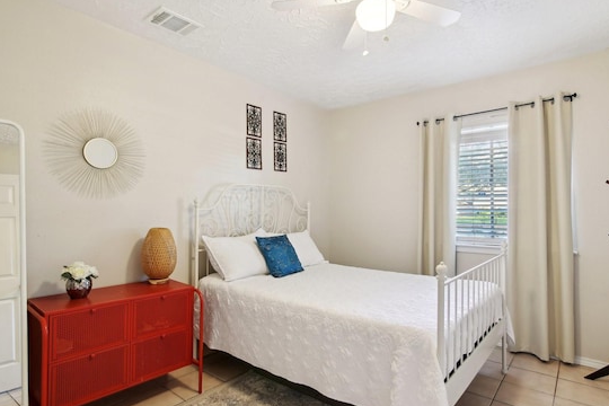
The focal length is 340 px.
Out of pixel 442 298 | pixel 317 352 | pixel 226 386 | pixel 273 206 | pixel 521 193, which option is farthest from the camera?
pixel 273 206

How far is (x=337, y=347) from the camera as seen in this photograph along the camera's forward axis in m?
1.85

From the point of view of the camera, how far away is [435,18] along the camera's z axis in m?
1.82

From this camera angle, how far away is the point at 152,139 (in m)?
2.68

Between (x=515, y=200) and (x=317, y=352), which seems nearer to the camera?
(x=317, y=352)

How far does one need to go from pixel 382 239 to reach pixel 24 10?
3.43 m

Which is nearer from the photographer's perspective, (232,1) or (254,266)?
(232,1)

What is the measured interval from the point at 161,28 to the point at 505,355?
3538 mm

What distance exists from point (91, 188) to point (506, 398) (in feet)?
10.3

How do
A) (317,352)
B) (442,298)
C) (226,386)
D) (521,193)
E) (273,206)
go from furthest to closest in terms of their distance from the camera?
(273,206) > (521,193) > (226,386) > (317,352) > (442,298)

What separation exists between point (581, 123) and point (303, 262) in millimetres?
2612

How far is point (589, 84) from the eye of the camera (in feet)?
8.83

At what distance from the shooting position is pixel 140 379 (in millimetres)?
2139

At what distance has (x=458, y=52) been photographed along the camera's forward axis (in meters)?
2.71

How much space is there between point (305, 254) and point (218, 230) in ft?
2.77

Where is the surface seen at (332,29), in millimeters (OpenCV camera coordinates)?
(195, -1196, 2413)

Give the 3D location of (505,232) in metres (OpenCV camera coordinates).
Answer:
(1.91, 0.28, 3.15)

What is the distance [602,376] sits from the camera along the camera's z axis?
241cm

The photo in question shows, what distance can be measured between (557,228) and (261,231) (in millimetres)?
2550

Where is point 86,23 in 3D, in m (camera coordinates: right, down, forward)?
(-1.44, -1.18, 2.37)

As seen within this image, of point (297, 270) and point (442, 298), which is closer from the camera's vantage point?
point (442, 298)

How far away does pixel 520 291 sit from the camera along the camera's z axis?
290cm

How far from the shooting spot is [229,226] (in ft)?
10.5
